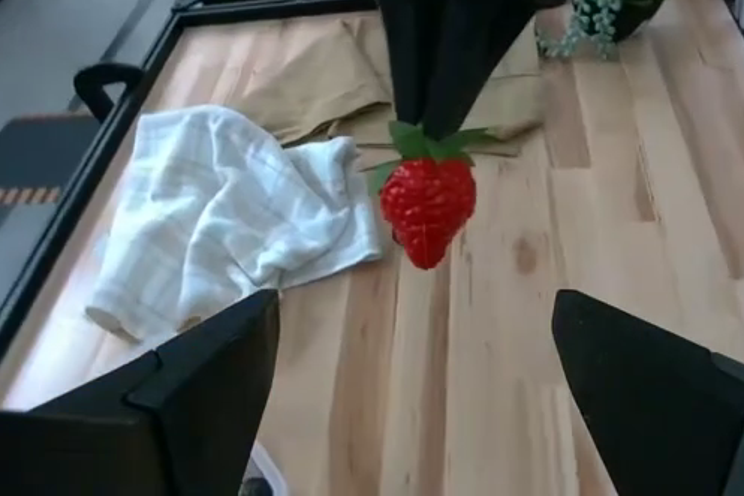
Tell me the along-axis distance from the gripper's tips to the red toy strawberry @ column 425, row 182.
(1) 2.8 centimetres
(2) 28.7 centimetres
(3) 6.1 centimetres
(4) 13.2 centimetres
3
